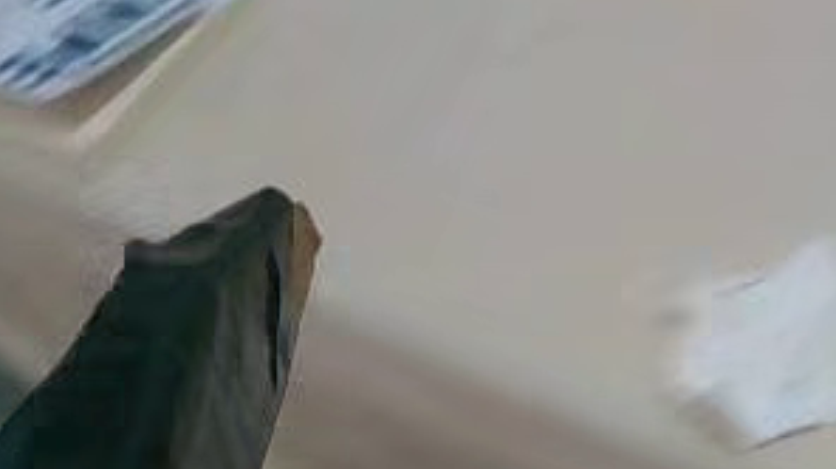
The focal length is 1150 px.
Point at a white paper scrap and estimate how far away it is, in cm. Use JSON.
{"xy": [786, 351], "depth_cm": 47.1}
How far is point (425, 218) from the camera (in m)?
0.541
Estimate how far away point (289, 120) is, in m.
0.598
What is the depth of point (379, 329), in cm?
50.6
